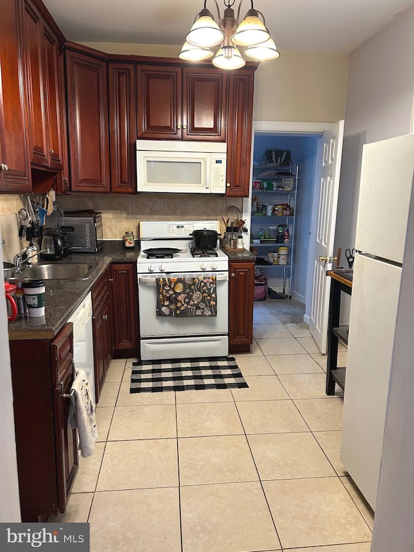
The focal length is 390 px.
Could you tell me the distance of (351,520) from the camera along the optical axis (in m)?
1.71

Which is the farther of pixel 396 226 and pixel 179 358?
pixel 179 358

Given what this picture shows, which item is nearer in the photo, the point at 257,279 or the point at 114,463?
the point at 114,463

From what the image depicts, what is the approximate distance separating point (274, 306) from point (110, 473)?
3302mm

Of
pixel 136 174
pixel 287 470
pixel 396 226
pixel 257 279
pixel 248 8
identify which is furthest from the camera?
pixel 257 279

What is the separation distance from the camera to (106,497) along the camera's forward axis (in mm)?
1826

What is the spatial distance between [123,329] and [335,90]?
9.62 ft

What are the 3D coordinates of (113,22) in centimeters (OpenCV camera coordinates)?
(-71, -192, 295)

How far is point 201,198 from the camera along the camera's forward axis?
146 inches

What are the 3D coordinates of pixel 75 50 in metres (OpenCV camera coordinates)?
(-0.99, -1.70, 2.93)

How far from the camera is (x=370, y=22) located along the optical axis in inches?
115

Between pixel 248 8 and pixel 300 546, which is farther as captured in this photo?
pixel 248 8

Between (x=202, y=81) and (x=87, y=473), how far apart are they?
115 inches

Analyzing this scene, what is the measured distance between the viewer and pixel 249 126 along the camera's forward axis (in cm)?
331

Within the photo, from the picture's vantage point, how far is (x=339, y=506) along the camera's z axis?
179 centimetres

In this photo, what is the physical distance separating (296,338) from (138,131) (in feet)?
7.87

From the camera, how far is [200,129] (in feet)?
10.6

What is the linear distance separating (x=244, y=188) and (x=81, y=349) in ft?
6.71

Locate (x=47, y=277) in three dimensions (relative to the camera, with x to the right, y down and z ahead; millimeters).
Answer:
(-1150, 14, 2809)

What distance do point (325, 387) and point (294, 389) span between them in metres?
0.23

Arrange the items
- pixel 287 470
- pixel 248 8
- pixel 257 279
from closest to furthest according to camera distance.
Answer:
pixel 287 470, pixel 248 8, pixel 257 279

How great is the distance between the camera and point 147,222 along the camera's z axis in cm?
361

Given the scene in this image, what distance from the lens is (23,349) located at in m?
1.48
